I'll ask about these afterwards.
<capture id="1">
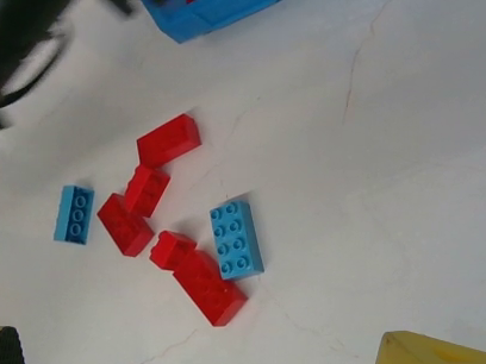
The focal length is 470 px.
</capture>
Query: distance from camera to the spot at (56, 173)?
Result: 574 mm
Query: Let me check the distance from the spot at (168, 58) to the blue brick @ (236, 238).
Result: 233 mm
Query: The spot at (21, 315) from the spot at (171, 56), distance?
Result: 362 mm
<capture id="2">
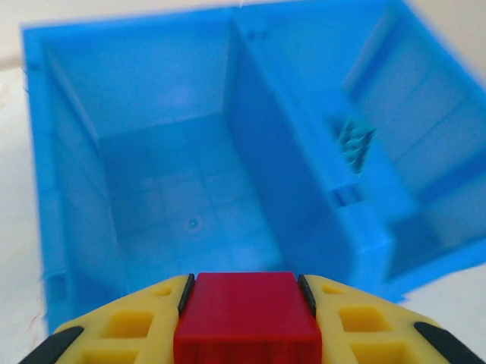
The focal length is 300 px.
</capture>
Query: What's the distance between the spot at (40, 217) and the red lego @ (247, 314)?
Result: 121 mm
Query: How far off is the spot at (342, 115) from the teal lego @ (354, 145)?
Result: 52 mm
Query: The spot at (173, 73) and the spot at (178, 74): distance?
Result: 4 mm
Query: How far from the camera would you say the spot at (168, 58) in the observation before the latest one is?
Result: 518 mm
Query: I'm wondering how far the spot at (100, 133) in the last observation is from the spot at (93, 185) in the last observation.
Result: 82 mm
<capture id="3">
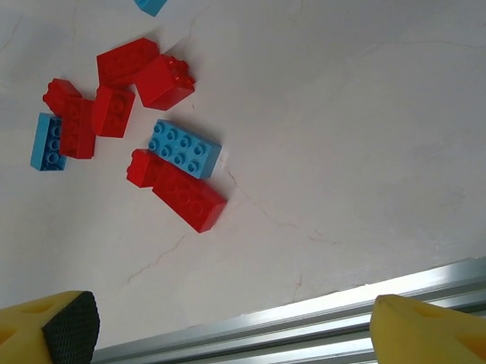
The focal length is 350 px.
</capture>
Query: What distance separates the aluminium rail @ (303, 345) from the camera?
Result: 292 mm
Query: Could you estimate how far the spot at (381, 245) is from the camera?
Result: 258 mm
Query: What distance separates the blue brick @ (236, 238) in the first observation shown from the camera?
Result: 401 mm
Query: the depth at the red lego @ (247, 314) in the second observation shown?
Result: 65 mm
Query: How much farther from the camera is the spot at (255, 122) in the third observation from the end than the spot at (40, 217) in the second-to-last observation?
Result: 301 mm
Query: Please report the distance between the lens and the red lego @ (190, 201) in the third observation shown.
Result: 305 mm
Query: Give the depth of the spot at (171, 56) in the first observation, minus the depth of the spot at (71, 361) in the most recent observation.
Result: 435 mm
